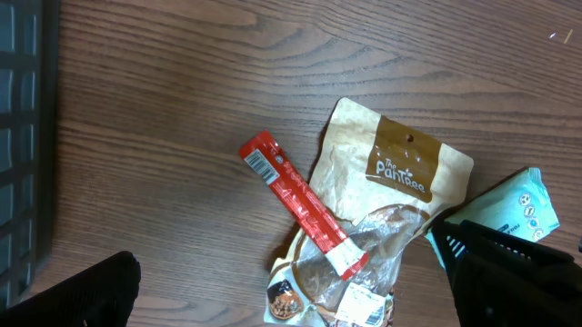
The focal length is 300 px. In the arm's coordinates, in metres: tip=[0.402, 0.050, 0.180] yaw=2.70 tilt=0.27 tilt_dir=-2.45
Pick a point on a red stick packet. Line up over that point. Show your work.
Red stick packet: at (261, 153)
Where the gripper would land: (269, 161)
Gap right in the image ≈ -0.007 m
Gap up in the image ≈ 0.007 m
Image right, in the arm's axes = (cos(yaw), sin(yaw)) = (cos(2.70), sin(2.70)) = (-0.904, 0.427)
Image up, in the arm's axes = (-sin(yaw), cos(yaw)) = (-0.427, -0.904)
Move = gap right * image right + gap up * image up = -0.007 * (-0.904, 0.427) + 0.007 * (-0.427, -0.904) = (0.003, -0.009) m
Goal = tip + move = (0.402, 0.050) + (0.003, -0.009) = (0.405, 0.041) m
Distance to move = sqrt(0.003^2 + (-0.009)^2) = 0.009 m
Lined up before moving (within 0.02 m)? 0.009 < 0.02, so yes
